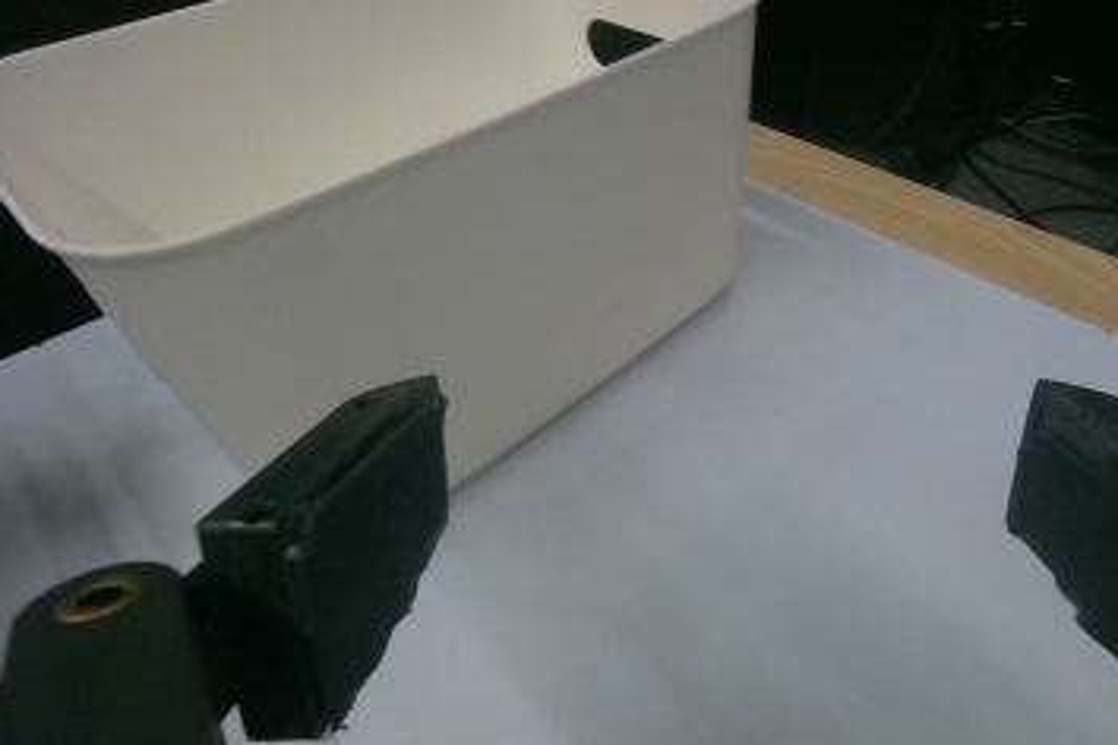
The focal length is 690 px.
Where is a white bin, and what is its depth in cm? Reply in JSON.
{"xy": [355, 194], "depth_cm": 17.7}
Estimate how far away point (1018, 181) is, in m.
1.614
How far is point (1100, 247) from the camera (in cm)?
142.6
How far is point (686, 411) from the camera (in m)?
0.310
